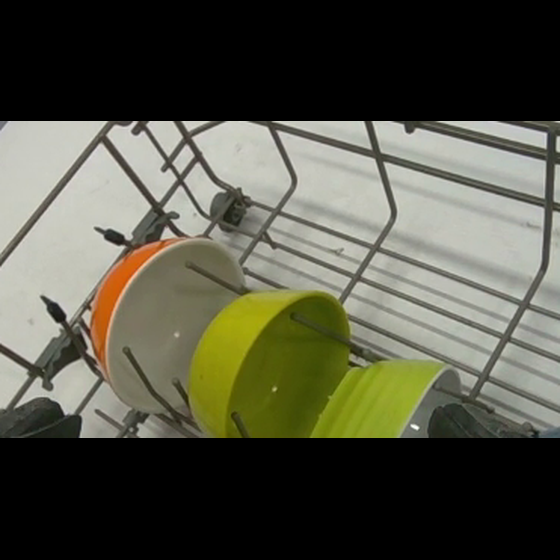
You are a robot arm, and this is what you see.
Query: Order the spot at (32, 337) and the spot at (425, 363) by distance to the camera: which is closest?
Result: The spot at (425, 363).
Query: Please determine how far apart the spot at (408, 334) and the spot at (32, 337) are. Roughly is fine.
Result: 13 inches.
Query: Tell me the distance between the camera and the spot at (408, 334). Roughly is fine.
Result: 18 inches.
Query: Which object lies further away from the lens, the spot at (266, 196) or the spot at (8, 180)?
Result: The spot at (8, 180).
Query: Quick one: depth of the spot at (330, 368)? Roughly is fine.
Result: 17 inches.
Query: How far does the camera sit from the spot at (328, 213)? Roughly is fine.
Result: 21 inches.
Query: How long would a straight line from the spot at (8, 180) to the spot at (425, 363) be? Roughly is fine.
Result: 21 inches.
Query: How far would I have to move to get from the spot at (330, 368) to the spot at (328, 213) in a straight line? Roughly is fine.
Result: 6 inches.
